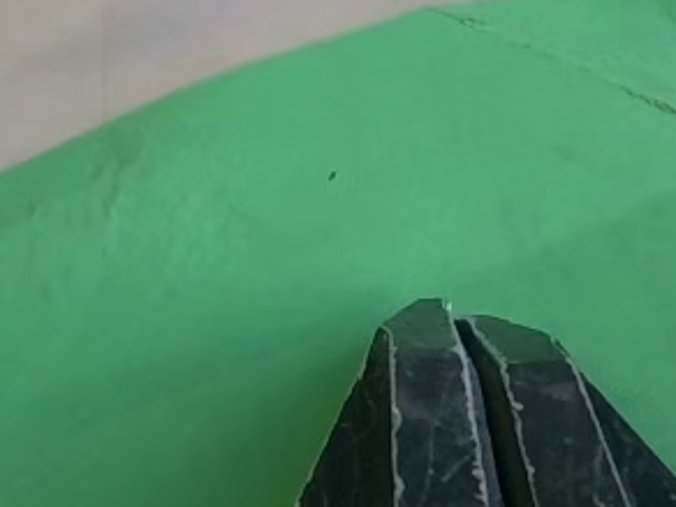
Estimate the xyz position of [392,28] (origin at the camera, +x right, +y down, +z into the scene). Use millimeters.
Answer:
(8, -34, 135)

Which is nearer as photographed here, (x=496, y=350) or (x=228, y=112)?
(x=496, y=350)

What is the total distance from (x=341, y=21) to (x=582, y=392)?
8.6 centimetres

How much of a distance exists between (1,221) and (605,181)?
7.9 cm

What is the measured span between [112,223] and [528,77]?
6.0 centimetres

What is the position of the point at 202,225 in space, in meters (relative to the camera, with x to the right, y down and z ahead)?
(-0.017, -0.004, 0.118)

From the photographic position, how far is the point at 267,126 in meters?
0.126

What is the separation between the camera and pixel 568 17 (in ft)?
0.436

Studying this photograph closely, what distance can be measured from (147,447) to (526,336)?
0.045m

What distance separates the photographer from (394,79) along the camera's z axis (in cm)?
12.9

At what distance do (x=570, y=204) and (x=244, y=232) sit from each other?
0.042 meters

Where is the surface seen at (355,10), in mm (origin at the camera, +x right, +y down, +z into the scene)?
(3, -39, 144)

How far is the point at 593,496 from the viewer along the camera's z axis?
0.211 ft

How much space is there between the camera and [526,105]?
0.408ft

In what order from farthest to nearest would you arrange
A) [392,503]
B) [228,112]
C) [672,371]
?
[228,112]
[672,371]
[392,503]

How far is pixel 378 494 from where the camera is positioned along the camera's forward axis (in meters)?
0.065

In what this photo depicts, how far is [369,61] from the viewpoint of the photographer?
131 millimetres

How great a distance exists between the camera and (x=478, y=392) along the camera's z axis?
0.075 m

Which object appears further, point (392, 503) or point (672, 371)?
point (672, 371)

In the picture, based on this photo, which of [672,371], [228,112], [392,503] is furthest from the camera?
[228,112]

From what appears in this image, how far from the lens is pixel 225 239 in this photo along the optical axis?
0.117 metres

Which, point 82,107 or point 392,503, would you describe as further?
point 82,107

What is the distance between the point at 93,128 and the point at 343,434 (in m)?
0.073
